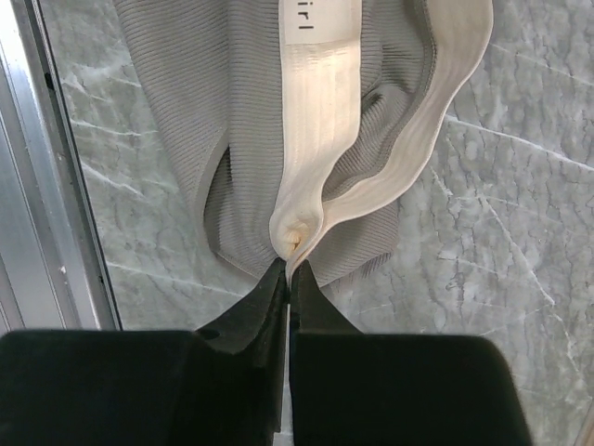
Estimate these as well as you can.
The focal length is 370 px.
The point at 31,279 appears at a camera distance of 8in.
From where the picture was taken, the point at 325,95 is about 6in away.
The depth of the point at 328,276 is 8in.
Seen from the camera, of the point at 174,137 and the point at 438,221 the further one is the point at 438,221.
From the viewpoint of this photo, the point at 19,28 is 6in away.
